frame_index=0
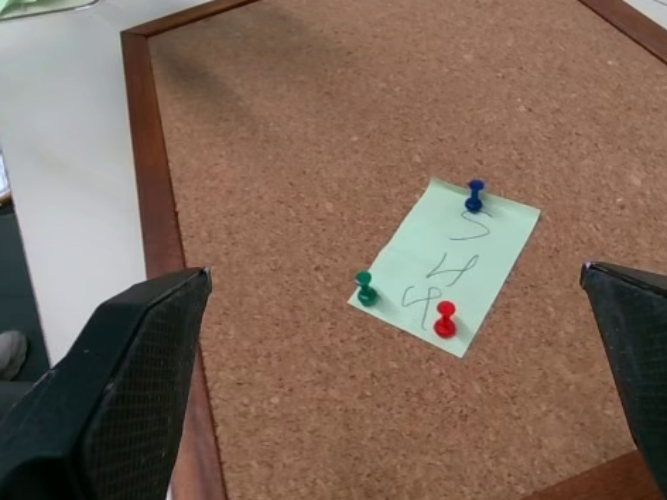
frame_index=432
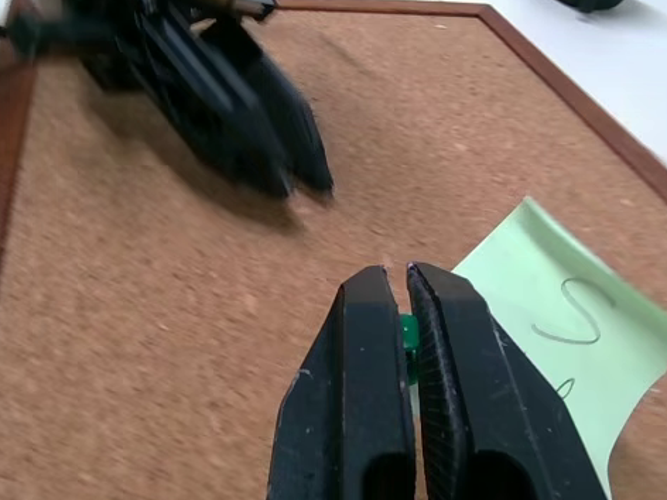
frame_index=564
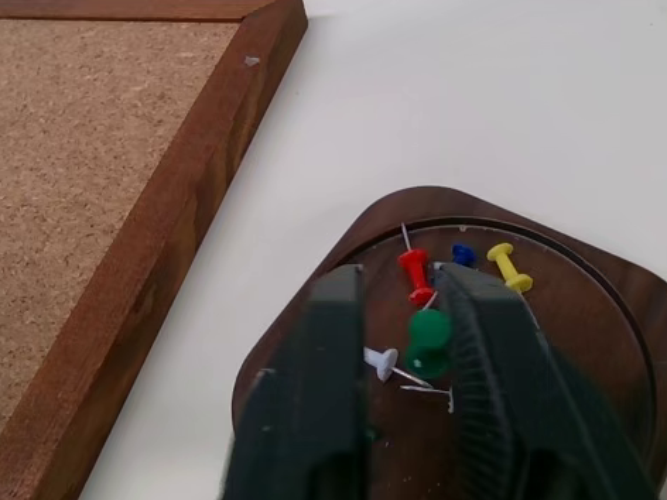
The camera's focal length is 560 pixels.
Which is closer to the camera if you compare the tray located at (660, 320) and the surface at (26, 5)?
tray located at (660, 320)

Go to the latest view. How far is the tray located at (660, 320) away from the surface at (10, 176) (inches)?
8.0

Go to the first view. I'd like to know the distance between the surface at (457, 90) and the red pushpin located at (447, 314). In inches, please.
5.7

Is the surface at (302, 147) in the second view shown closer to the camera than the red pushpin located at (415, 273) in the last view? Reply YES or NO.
NO

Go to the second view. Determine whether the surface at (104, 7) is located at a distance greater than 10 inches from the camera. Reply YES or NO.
NO

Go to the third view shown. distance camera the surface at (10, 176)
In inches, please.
7.6

